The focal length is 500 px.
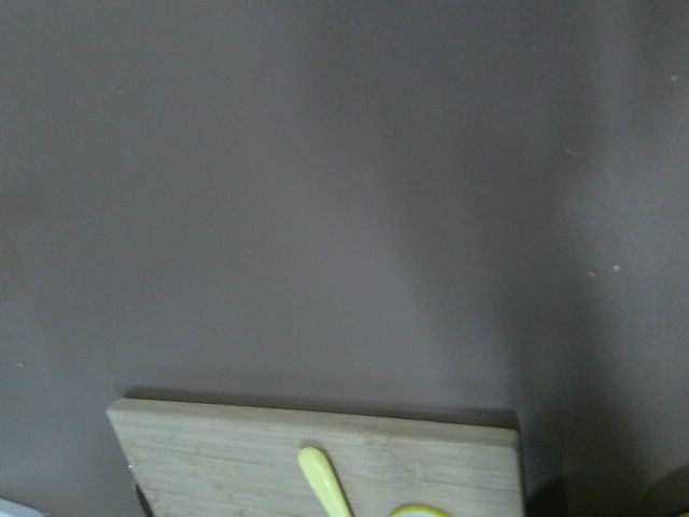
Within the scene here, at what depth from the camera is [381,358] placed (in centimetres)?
31.5

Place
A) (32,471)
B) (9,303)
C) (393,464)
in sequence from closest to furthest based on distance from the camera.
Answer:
(393,464) → (9,303) → (32,471)

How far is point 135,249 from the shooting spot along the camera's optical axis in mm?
360

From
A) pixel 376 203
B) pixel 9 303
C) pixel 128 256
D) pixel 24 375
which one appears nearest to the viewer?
pixel 376 203

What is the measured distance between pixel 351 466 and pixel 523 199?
211mm

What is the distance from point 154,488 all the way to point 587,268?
15.71 inches

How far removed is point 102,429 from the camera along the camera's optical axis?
0.47 meters

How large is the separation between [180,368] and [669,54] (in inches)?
14.40

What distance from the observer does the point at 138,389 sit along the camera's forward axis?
1.384 ft

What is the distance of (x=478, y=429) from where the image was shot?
0.30 m

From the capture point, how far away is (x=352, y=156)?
271 mm

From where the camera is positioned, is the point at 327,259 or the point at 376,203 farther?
the point at 327,259

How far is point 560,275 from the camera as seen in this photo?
254mm

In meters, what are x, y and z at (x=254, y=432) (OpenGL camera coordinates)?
(-0.066, -0.127, -0.360)

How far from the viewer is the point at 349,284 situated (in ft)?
1.00

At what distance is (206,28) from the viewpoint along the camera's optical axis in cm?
27.5

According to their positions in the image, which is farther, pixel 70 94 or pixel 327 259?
pixel 70 94

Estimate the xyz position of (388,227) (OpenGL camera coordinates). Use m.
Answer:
(0.024, 0.016, -0.280)

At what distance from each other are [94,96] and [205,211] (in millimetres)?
103

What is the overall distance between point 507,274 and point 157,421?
0.30m

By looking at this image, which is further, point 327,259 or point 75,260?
point 75,260

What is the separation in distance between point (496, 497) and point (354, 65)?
26.3 centimetres

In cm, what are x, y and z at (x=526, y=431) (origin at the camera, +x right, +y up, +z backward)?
(10.8, -10.4, -29.6)
